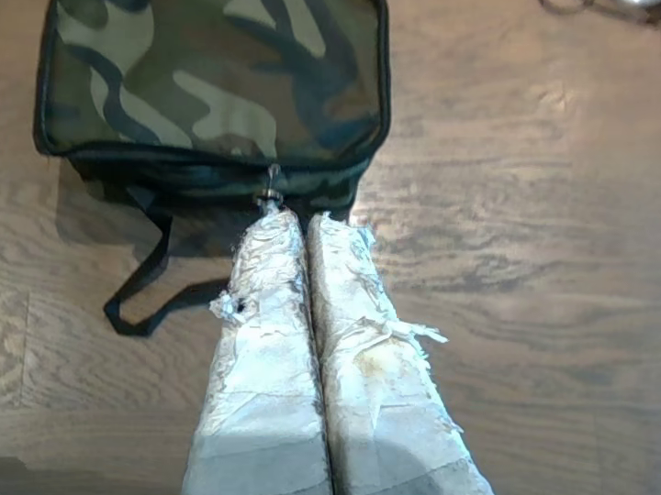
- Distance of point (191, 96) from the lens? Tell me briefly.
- It's 51cm away.
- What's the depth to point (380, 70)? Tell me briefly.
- It's 55cm away.
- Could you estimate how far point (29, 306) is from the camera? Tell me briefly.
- Approximately 62cm.
